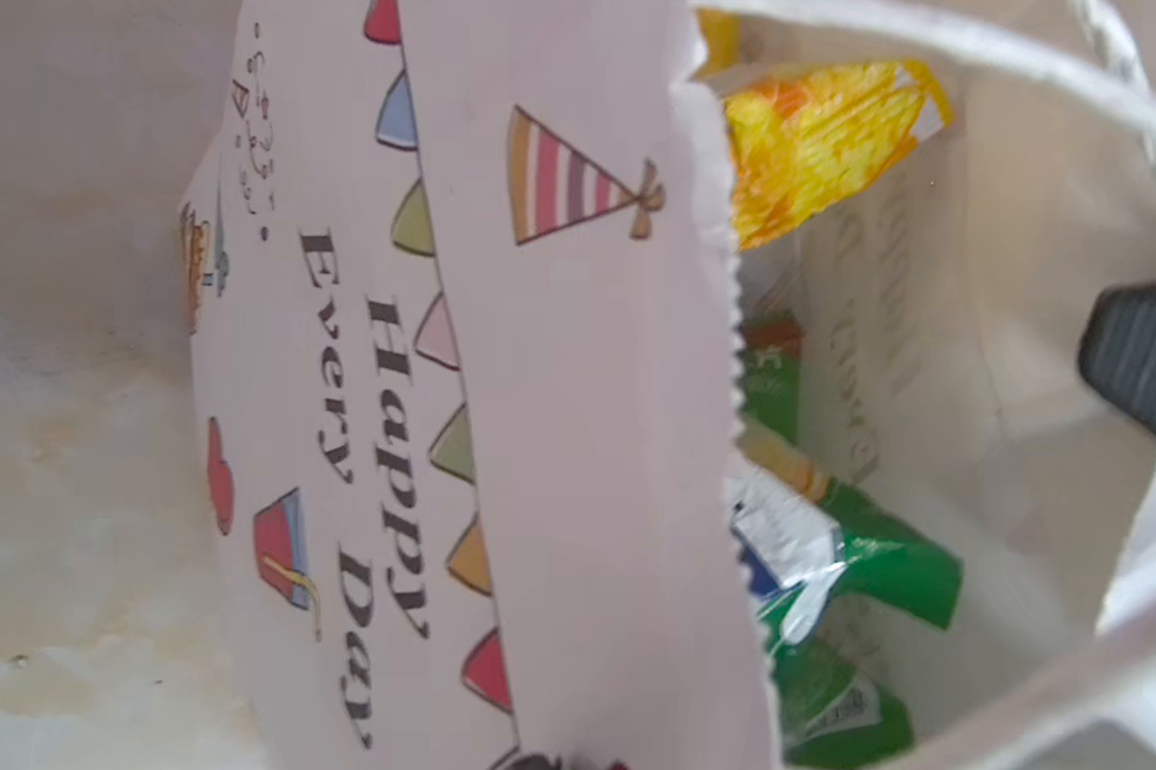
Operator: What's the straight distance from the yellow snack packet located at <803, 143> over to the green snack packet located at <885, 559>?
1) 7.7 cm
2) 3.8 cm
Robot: 1) 7.7 cm
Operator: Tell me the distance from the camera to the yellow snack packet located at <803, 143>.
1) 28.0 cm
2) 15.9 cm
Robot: 2) 15.9 cm
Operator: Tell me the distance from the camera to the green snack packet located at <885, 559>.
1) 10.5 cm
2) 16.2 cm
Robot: 2) 16.2 cm
